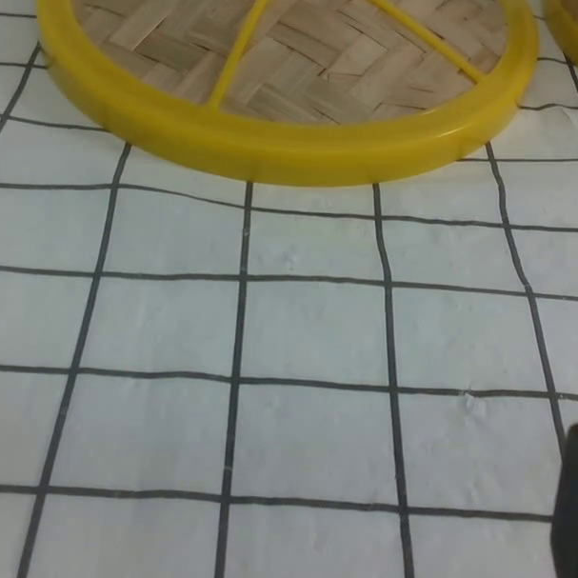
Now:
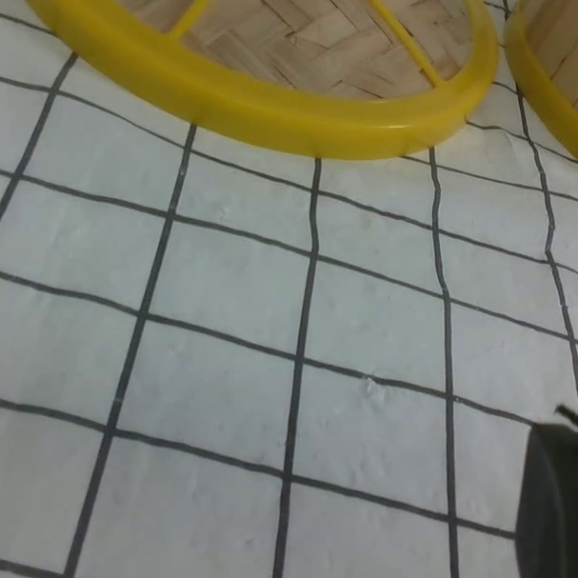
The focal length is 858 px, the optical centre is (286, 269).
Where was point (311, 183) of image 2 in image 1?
[373, 210]
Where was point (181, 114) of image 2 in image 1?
[236, 176]
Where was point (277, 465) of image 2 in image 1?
[391, 500]
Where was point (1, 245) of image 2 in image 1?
[95, 343]
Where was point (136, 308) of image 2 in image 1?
[228, 375]
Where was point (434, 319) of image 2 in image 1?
[521, 318]
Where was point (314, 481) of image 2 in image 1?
[431, 509]
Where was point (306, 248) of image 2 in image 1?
[378, 277]
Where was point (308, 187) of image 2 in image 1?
[370, 215]
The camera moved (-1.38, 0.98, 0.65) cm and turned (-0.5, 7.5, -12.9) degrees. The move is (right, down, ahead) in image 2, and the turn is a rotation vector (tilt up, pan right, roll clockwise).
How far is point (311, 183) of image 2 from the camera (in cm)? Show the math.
Match in image 1: (373, 210)
Lens distortion: small
Without the rotation = (373, 210) rotated by (0.5, -7.5, 12.9) degrees = (273, 211)
Disparity in x = 273 - 311 = -38 px
Pixels from centre = 273 - 286 = -13 px
Depth = (focal length · move right - pixels from centre · move ahead) / disparity = (858 · (-1.38) - (-13) · 0.65) / (-38) = (-1184.04 - (-8.45)) / (-38) = -1175.59 / (-38) = 30.9 cm
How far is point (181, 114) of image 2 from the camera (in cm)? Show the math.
Match in image 1: (236, 176)
Lens distortion: small
Without the rotation = (236, 176) rotated by (0.5, -7.5, 12.9) degrees = (146, 145)
Disparity in x = 146 - 181 = -35 px
Pixels from centre = 146 - 286 = -140 px
Depth = (focal length · move right - pixels from centre · move ahead) / disparity = (858 · (-1.38) - (-140) · 0.65) / (-35) = (-1184.04 - (-91)) / (-35) = -1093.04 / (-35) = 31.2 cm
